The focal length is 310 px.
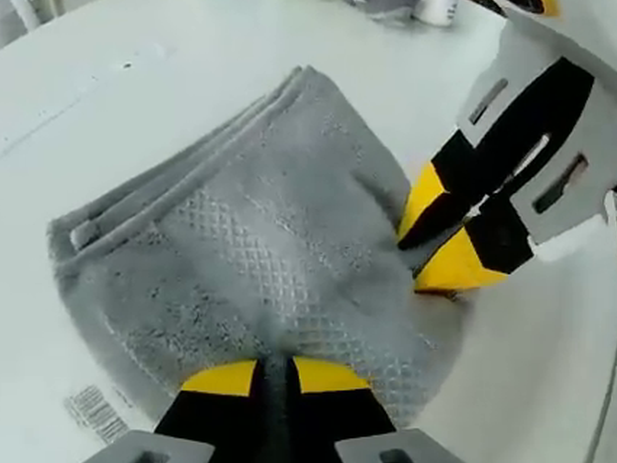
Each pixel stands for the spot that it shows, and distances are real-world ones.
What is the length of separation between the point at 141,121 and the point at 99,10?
22.15 inches

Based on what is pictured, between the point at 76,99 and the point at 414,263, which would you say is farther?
the point at 76,99

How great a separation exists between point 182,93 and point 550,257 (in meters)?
0.349

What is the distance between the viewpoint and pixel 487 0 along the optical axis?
4137mm

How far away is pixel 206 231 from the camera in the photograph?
137mm

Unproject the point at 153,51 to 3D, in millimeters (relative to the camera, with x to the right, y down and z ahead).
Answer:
(-188, -221, 295)

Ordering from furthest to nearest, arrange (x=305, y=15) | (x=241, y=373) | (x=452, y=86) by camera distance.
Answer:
(x=305, y=15), (x=452, y=86), (x=241, y=373)

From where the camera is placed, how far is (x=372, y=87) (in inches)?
11.17

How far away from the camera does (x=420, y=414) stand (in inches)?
4.94

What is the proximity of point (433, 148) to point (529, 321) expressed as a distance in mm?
157

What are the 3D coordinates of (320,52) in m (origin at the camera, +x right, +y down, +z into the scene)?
(0.017, -0.209, 0.319)

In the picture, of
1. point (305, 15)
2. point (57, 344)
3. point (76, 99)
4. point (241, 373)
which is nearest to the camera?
point (241, 373)

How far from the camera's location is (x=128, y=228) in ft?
0.419

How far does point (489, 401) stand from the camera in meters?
0.130

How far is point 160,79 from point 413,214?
0.269 metres

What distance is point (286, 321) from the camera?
123 mm

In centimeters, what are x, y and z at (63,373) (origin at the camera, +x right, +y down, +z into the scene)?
(-12.4, 7.6, 10.8)

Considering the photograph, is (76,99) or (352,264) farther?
(76,99)

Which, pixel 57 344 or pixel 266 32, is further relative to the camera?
pixel 266 32

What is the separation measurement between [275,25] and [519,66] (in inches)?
14.81

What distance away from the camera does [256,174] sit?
15.3 centimetres

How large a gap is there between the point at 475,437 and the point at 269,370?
4.66 inches

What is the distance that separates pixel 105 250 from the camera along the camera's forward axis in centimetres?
11.8
